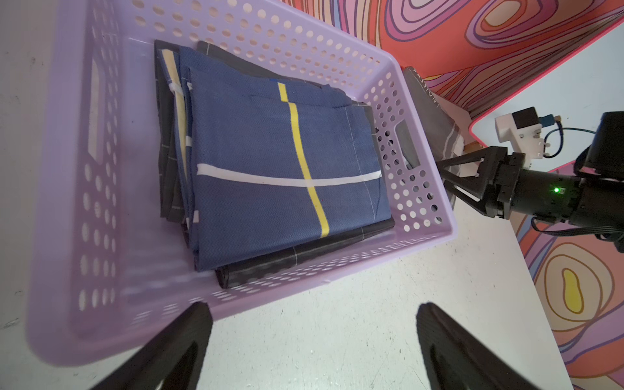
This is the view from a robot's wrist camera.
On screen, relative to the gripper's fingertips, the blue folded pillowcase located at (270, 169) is higher.
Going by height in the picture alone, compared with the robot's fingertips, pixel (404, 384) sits lower.
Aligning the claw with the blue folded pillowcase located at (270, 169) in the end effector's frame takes 39 mm left and 14 mm up.
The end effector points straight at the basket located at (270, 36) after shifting 47 mm left and 123 mm up.
